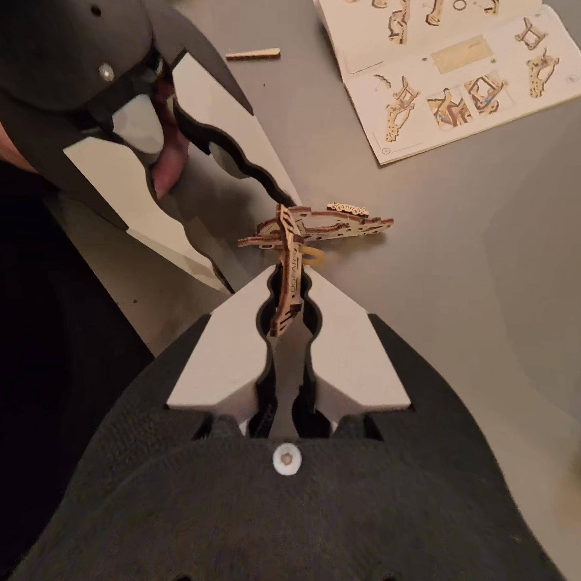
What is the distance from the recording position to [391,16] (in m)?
0.20

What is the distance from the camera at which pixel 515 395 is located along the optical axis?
0.495ft

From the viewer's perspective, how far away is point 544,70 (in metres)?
0.18

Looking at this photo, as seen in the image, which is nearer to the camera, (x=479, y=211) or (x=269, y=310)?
(x=269, y=310)

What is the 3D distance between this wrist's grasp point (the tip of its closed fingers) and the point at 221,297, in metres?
0.07

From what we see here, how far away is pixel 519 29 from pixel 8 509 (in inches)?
21.63

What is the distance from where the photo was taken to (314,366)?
74 millimetres

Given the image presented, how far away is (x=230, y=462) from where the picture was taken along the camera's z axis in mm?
49

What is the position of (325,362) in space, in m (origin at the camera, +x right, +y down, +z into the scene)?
(0.011, 0.022, 0.075)

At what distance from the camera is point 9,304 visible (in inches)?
7.25

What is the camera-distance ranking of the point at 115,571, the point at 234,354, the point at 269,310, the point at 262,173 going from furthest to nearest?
the point at 262,173 → the point at 269,310 → the point at 234,354 → the point at 115,571

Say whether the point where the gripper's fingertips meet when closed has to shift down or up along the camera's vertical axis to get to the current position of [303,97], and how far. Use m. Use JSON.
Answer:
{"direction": "up", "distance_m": 0.155}

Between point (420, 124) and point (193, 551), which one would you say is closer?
point (193, 551)

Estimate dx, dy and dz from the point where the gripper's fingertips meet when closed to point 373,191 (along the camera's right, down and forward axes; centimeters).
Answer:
(6.4, -6.2, 3.7)

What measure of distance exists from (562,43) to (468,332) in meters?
0.23

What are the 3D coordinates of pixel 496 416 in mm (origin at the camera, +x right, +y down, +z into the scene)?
(127, 77, 150)

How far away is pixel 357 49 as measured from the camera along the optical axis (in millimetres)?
205

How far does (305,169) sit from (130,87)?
0.12m

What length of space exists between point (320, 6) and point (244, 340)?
0.947 ft

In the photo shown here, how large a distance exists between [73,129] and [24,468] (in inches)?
9.89

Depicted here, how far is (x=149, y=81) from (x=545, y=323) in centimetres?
26.4

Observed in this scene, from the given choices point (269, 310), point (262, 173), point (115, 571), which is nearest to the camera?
point (115, 571)

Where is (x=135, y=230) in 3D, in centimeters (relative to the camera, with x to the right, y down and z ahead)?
(-8.0, -3.1, 12.5)

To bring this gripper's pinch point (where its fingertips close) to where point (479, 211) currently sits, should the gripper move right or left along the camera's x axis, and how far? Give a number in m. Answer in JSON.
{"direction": "right", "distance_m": 0.135}

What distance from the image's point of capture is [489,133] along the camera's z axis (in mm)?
184

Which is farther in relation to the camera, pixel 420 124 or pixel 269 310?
pixel 420 124

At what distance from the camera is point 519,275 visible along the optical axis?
0.16 meters
